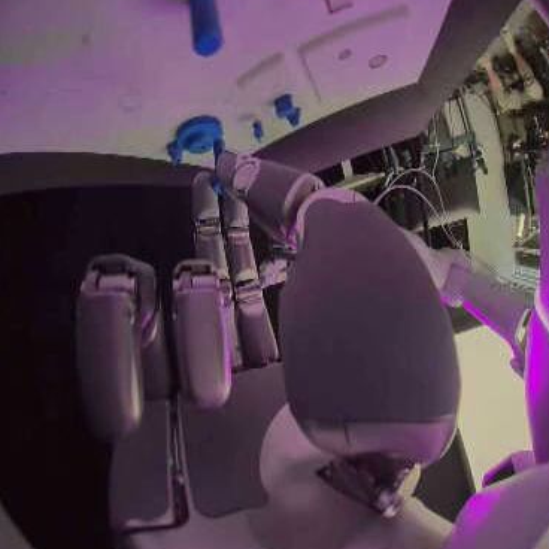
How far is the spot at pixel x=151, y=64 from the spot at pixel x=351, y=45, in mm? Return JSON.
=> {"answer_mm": 179}
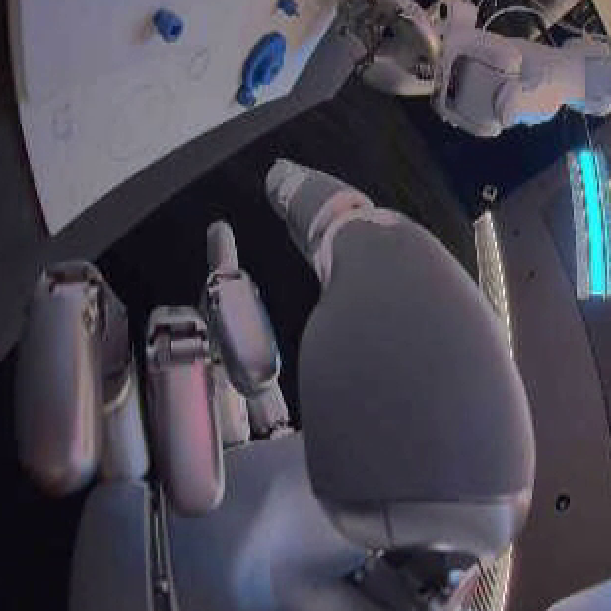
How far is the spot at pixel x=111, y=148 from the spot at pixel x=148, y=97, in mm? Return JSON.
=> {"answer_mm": 42}
